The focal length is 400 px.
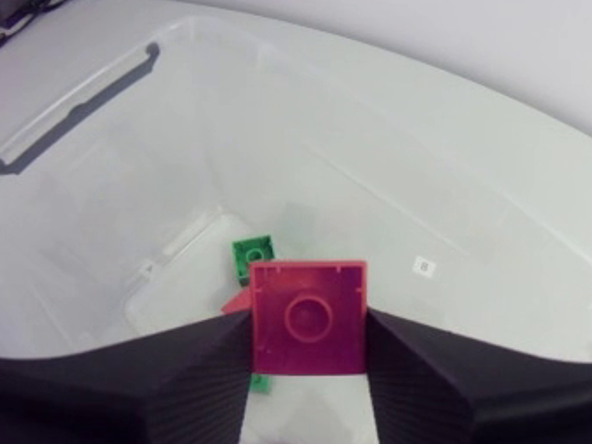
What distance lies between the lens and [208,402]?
0.211 ft

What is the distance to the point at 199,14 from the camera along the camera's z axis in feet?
1.746

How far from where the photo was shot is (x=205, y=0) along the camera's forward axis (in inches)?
21.69

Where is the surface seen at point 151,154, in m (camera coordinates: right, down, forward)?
(-0.098, -0.045, 0.255)

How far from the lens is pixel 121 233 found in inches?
10.73

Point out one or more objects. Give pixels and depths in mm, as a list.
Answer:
- dark red brick (309, 313): 100 mm

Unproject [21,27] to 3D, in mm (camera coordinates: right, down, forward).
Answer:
(-549, -379, 577)

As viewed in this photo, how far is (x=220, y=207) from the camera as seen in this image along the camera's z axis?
1.143ft

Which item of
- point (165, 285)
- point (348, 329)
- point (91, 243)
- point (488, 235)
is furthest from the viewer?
point (165, 285)

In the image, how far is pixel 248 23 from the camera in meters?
0.509

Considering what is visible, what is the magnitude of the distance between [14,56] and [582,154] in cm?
88.4

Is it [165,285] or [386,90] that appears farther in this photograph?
[386,90]

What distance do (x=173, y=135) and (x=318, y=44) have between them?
29.6 cm

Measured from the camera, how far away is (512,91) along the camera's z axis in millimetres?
429

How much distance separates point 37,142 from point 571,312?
0.278 metres

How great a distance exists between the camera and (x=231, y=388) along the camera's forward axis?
0.079 meters

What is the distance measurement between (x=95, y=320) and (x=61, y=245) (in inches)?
3.93

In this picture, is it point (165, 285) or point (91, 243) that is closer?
point (91, 243)
